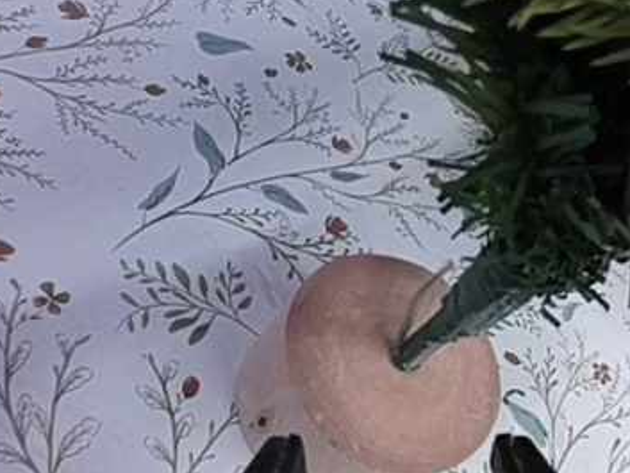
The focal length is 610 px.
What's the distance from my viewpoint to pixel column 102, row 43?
27.2 cm
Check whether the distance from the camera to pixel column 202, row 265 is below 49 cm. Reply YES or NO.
YES
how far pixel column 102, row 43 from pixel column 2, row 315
14.6 cm
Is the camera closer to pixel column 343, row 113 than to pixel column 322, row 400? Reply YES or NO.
NO
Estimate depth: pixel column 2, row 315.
18.5 cm
